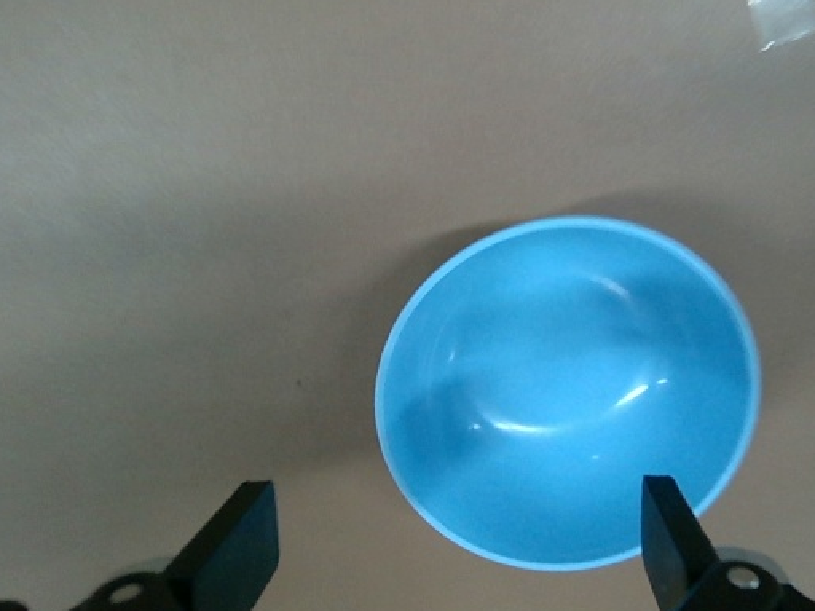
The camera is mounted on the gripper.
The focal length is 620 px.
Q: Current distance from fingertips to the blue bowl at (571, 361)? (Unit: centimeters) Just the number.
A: 11.1
